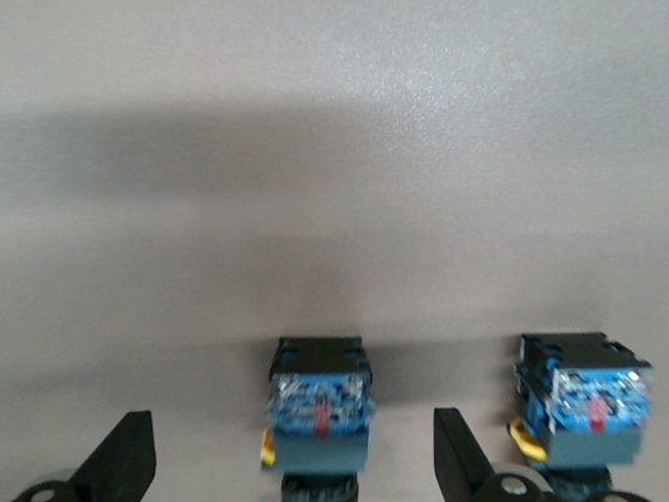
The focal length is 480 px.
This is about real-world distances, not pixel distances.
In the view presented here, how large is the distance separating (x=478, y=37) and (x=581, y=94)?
0.039 metres

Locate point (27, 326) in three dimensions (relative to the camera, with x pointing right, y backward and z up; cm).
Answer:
(-11.4, -17.4, -2.8)

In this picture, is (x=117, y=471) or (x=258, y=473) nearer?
(x=117, y=471)

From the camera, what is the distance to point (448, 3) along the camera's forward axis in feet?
0.488

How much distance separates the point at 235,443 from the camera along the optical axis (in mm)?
189

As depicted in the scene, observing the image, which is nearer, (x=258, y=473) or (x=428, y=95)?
(x=428, y=95)

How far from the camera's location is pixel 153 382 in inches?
7.13

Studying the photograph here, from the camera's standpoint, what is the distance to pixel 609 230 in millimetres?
170

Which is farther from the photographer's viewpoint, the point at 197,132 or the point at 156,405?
the point at 156,405

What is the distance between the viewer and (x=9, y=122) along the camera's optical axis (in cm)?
15.4

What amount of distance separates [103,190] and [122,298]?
1.56 inches

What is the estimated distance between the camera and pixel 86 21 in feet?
0.482

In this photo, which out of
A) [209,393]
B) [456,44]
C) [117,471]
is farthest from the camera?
[209,393]

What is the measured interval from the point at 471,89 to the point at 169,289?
12.6 centimetres

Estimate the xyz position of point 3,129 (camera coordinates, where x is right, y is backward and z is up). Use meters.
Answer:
(-0.111, -0.155, 0.040)

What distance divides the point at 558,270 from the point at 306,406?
4.02 inches

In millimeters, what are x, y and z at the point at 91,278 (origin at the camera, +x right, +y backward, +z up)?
(-88, -169, -10)

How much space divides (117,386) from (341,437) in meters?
0.090

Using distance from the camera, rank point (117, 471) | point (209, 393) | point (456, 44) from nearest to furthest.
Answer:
1. point (117, 471)
2. point (456, 44)
3. point (209, 393)

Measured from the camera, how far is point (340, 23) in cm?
15.0

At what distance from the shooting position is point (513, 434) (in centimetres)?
17.7

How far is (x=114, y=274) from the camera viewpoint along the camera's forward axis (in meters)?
0.169

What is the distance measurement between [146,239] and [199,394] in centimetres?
6.3
